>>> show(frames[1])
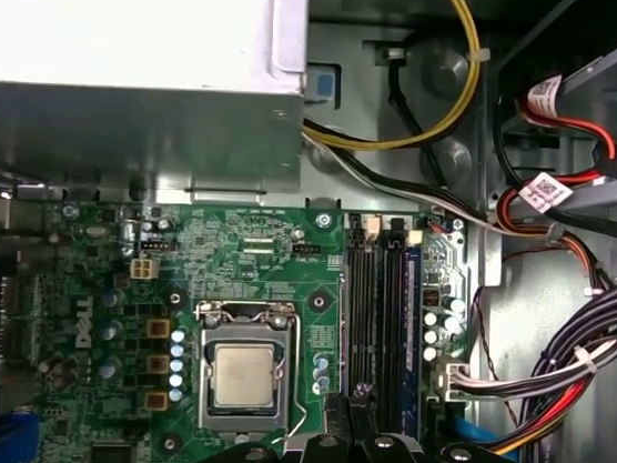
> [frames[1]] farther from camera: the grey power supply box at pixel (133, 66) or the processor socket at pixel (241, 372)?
processor socket
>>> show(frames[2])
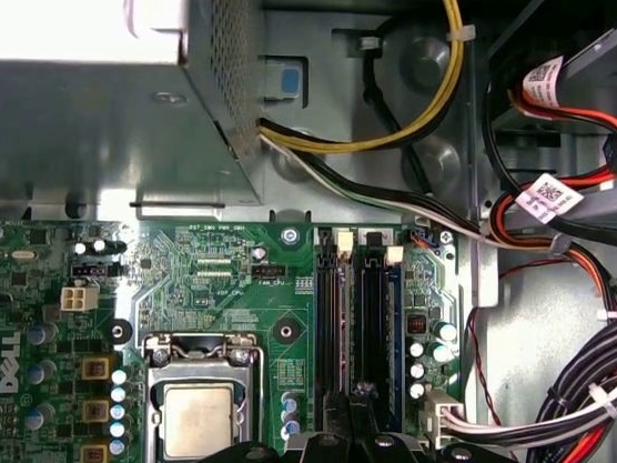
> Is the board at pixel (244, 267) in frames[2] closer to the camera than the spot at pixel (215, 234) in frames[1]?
yes
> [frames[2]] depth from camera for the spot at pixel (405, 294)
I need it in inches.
8.0
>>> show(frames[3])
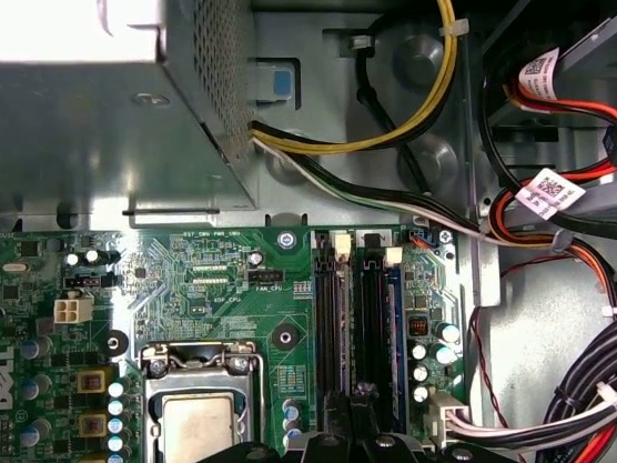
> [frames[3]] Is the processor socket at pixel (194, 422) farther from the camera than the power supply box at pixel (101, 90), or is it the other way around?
processor socket
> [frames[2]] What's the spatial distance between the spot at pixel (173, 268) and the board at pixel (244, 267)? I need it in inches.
1.3
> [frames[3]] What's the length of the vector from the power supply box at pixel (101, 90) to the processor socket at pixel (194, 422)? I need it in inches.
6.2
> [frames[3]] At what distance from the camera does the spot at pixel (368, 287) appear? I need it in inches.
7.4
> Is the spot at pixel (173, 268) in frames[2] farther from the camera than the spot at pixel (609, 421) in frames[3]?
yes
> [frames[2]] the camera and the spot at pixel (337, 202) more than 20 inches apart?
no
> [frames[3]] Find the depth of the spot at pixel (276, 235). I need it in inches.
7.8
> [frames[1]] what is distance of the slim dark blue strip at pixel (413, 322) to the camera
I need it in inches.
8.6
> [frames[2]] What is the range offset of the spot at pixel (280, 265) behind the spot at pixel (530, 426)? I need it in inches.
1.9
